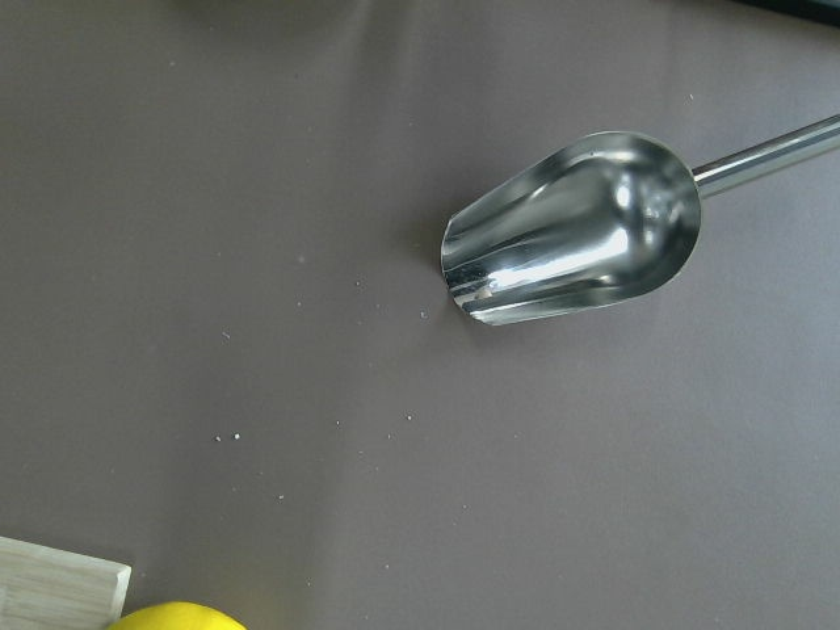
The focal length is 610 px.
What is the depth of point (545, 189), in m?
0.35
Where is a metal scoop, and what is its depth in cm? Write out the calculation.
Pixel: (575, 230)
Edges: (606, 133), (679, 269)
Apparent span = sqrt((679 - 606)**2 + (269 - 133)**2) = 154 px
Actual span ~ 8.8 cm
Distance from the camera = focal length * actual span / apparent span = 610 * 8.8 / 154 = 34.9 cm
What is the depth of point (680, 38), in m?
0.39
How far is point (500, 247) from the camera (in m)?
0.35
